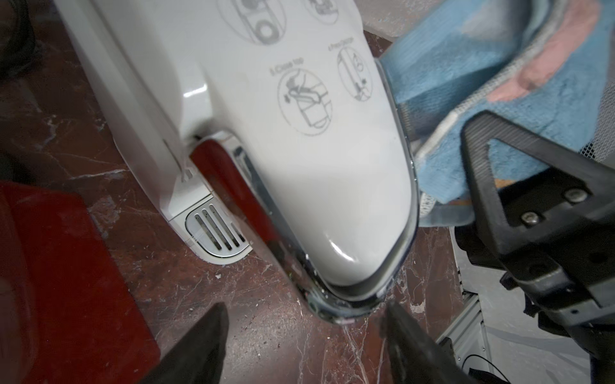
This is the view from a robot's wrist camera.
1. If I drew a straight line from point x=210, y=144 to point x=297, y=78, how long would it be in inches? Leave out the unit.
1.6
2. If I drew a straight line from point x=402, y=178 to point x=261, y=113, how long would it be in inches? Leave out the unit.
3.1
3. If I drew a straight line from point x=543, y=270 to point x=81, y=238, how long would it be in inches? Leave out the unit.
13.9
4. Is point x=402, y=178 more than 2.1 inches from where the picture was taken? Return a boolean.
true
5. Depth of point x=261, y=113 from the viewer in inches? Leave out the unit.
2.9
6. Point x=439, y=97 is less than 3 inches from camera, true? Return a boolean.
false
7. Check if point x=543, y=270 is closer to camera than point x=210, y=144. Return a boolean.
false
